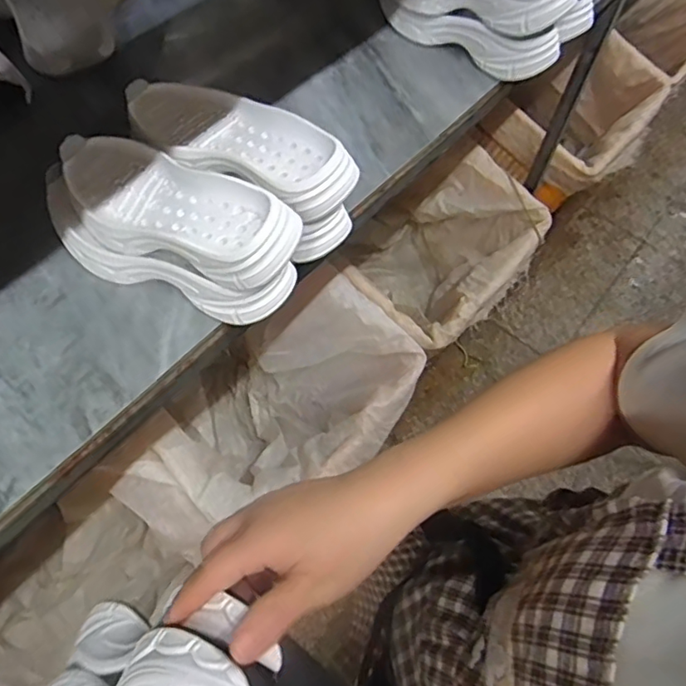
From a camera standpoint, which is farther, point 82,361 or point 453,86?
point 453,86

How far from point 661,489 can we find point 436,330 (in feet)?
2.734

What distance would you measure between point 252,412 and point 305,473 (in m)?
0.377

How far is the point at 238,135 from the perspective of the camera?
1.904 ft

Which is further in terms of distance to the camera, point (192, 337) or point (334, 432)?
point (334, 432)

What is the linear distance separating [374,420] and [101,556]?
624mm

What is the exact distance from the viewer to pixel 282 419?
4.049 feet

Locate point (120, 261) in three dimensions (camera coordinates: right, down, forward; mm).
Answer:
(-215, -79, 532)

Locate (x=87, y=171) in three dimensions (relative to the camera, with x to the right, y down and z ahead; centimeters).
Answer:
(-25.7, -17.2, 55.4)

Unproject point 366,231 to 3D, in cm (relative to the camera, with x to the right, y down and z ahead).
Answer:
(6.0, -28.6, 143.3)

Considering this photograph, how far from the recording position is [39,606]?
107.2 centimetres

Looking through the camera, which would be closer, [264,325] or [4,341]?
[4,341]

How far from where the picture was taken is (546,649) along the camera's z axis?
24.1cm

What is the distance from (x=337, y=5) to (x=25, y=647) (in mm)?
1283

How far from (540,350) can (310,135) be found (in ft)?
4.275

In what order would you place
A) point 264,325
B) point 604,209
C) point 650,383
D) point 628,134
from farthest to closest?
point 604,209, point 628,134, point 264,325, point 650,383

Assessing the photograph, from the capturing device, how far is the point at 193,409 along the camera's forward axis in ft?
3.805

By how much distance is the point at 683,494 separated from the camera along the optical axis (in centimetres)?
23.1

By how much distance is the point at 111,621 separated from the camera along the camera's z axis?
0.420m

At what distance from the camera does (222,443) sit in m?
1.140

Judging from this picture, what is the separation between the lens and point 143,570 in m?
1.111

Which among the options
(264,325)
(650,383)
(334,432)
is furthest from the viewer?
(264,325)

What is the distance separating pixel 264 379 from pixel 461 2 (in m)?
0.821
